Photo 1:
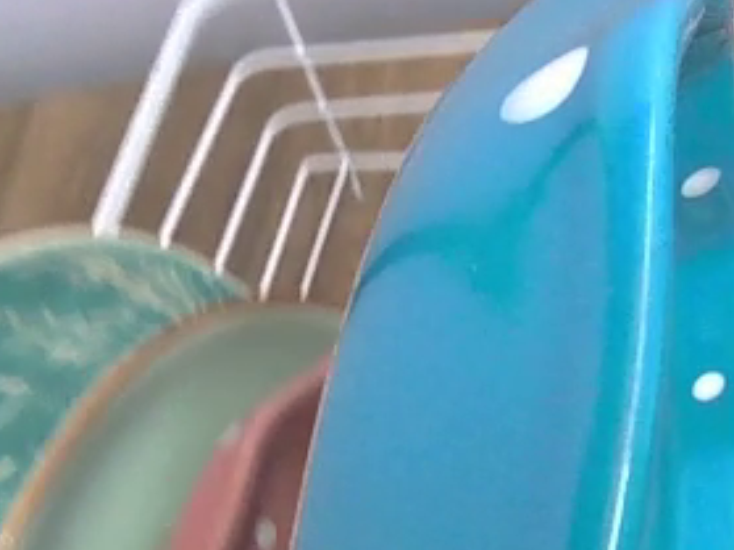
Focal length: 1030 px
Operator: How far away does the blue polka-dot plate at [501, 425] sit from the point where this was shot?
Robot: 70 millimeters.
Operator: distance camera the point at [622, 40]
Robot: 85 millimeters.
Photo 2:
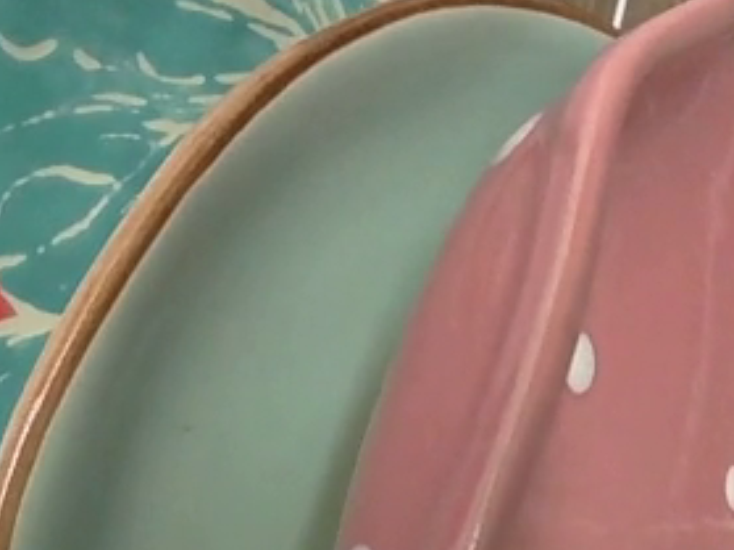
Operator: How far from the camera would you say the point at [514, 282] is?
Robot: 86 millimeters.
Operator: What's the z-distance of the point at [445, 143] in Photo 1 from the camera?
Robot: 88 millimeters.
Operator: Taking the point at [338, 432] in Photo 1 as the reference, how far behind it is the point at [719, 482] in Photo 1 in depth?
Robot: 133 millimeters.
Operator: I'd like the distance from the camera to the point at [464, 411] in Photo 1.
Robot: 72 millimeters.
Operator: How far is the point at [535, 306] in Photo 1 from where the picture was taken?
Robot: 73 millimeters.
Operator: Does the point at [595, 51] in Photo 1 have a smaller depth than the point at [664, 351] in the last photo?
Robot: Yes.
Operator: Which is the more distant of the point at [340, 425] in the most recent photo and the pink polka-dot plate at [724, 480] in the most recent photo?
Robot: The pink polka-dot plate at [724, 480] in the most recent photo.
